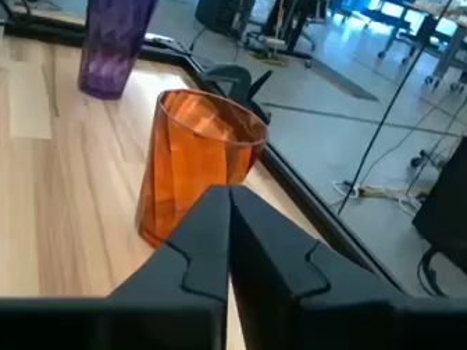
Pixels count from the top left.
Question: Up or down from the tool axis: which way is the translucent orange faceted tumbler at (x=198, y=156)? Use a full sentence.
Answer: In gripper coordinates, the vertical direction toward the translucent orange faceted tumbler at (x=198, y=156) is down.

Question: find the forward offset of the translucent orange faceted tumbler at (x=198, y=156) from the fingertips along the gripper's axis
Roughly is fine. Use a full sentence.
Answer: The forward offset of the translucent orange faceted tumbler at (x=198, y=156) from the gripper's fingertips along the gripper's axis is 0.19 m.

